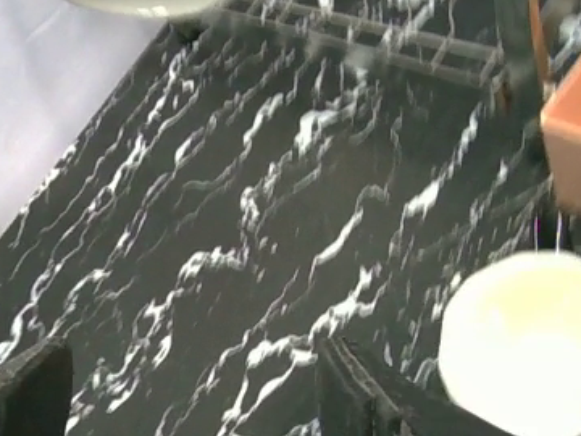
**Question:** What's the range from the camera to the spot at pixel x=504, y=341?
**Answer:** approx. 28.2 cm

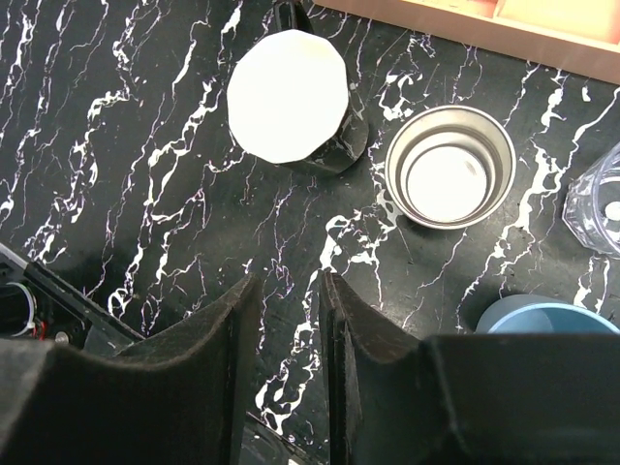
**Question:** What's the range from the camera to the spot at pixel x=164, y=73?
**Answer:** approx. 40.6 cm

